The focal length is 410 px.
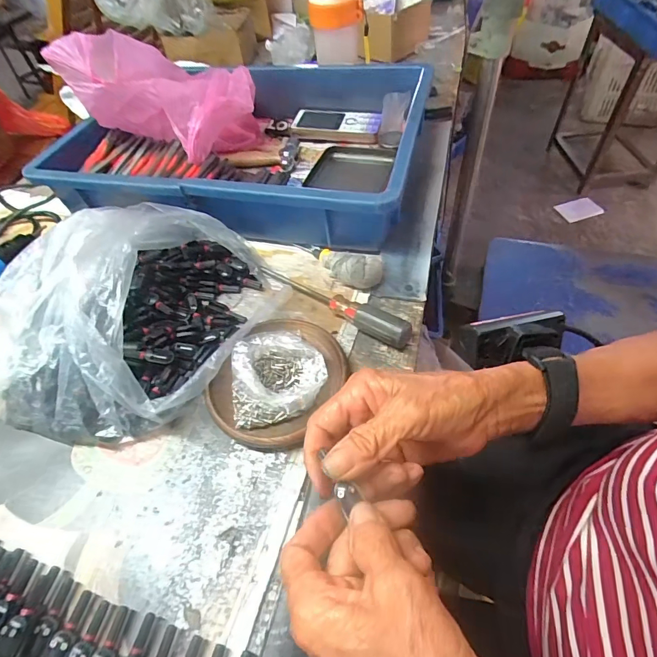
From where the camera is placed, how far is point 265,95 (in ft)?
1.91

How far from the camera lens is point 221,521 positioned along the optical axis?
0.28m

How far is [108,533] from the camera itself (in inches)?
11.34

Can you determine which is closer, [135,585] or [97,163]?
[135,585]

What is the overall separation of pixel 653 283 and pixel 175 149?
1085 millimetres

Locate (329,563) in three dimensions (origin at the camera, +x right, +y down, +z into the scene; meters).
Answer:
(0.000, 0.120, 0.209)

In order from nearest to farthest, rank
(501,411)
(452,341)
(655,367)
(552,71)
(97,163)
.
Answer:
1. (501,411)
2. (655,367)
3. (97,163)
4. (452,341)
5. (552,71)

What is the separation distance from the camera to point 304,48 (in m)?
0.73

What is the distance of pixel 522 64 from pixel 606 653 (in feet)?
7.70

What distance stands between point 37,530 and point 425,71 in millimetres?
596

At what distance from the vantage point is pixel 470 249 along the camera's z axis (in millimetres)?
1093

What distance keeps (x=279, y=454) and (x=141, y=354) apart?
0.15 m

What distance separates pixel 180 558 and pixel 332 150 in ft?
1.57

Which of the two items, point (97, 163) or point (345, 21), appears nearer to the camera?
point (97, 163)

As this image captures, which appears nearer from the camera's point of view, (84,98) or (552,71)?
(84,98)

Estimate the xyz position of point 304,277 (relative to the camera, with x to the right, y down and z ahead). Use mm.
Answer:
(-25, -53, 424)

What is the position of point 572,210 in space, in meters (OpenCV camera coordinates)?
(0.834, -0.403, 1.394)

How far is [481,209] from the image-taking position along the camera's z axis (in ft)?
4.59

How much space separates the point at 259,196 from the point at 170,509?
27.8 cm

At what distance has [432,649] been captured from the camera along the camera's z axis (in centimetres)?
14.4

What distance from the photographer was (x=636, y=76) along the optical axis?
3.664ft

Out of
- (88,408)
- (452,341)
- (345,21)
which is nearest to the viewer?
(88,408)

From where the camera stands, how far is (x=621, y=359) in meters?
0.28
